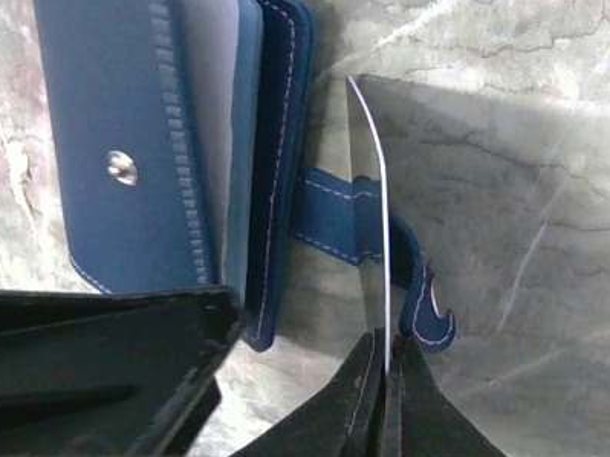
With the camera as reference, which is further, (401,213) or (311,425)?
(401,213)

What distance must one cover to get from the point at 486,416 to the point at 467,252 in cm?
4.7

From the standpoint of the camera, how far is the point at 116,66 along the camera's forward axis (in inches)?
6.52

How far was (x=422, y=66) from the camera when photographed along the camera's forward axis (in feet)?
0.444

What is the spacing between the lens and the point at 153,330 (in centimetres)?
15.4

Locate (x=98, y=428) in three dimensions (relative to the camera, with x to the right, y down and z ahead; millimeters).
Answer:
(-40, 40, 137)

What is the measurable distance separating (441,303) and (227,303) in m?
0.052

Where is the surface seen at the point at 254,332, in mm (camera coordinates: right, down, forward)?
(-14, 30, 195)

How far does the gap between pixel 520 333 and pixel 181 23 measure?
0.330ft

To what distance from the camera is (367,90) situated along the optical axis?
0.146m

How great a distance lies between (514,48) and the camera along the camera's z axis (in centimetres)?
12.1

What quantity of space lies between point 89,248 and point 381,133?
0.107 metres

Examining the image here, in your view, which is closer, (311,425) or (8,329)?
(311,425)

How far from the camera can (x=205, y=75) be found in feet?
0.497

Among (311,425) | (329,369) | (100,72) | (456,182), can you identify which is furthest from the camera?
(329,369)

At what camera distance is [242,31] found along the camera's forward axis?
0.142m

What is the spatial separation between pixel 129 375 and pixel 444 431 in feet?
0.266

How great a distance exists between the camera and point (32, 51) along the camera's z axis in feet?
0.722

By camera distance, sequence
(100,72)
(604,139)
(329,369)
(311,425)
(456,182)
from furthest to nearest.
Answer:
1. (329,369)
2. (100,72)
3. (456,182)
4. (604,139)
5. (311,425)

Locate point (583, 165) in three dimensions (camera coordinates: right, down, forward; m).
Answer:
(0.053, -0.012, 0.121)

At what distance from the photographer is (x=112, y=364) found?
146mm

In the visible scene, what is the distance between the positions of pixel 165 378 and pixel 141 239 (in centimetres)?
5.5

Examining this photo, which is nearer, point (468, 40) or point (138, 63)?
point (468, 40)
